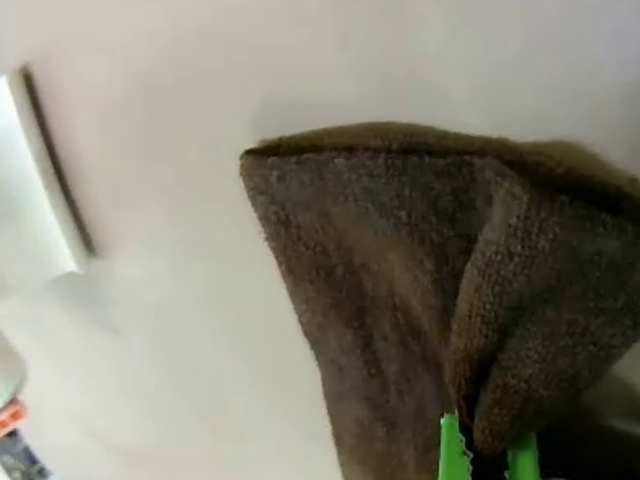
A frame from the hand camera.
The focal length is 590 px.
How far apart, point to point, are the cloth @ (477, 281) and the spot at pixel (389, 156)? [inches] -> Approximately 1.5 inches.
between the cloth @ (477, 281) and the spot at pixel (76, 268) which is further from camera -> The spot at pixel (76, 268).
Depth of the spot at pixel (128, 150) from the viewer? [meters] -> Approximately 0.229 meters.
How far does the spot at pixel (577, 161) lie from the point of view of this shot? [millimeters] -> Approximately 125 millimeters.
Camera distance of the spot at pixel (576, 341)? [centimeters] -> Approximately 11.6 centimeters.
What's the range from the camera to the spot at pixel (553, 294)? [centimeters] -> Approximately 11.8 centimeters.
